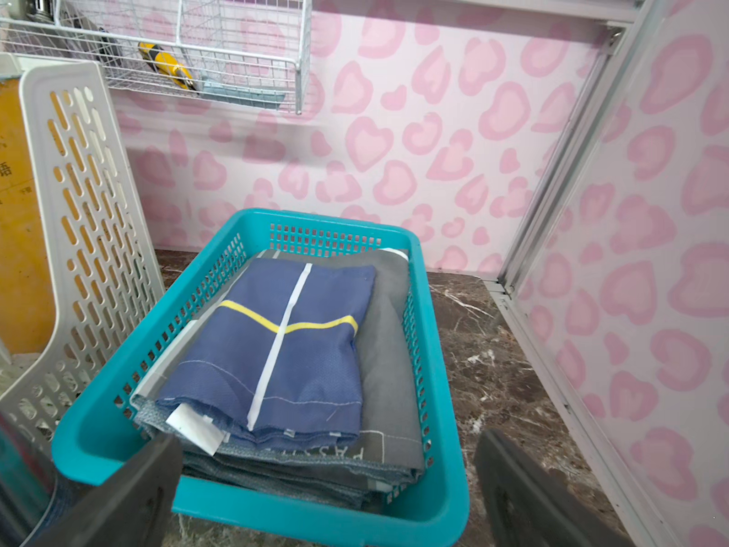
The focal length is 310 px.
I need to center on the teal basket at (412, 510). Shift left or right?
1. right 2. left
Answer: 1. right
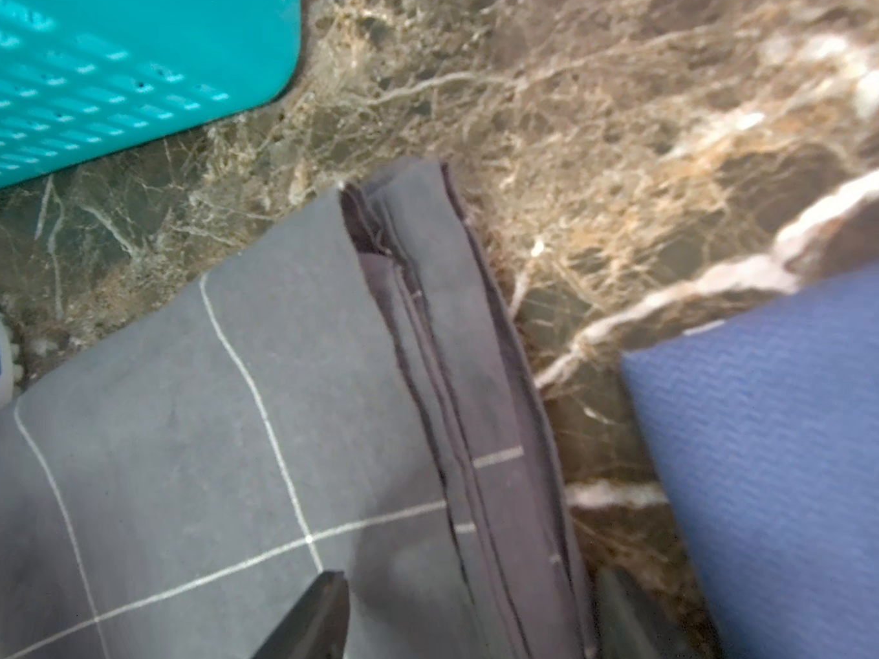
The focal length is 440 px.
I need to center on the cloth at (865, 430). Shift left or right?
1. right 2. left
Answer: 1. right
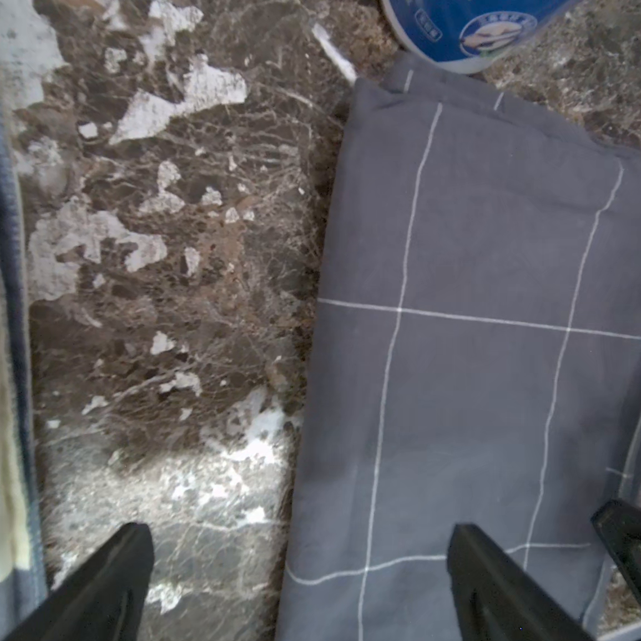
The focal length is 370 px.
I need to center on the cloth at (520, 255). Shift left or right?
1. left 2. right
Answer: 2. right
